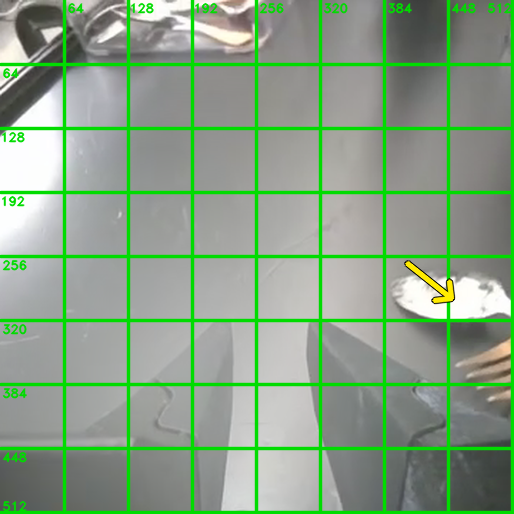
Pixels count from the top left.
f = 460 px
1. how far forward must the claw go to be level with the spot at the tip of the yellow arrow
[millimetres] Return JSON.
{"answer_mm": 111}
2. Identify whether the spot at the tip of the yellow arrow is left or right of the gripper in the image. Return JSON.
{"answer": "right"}
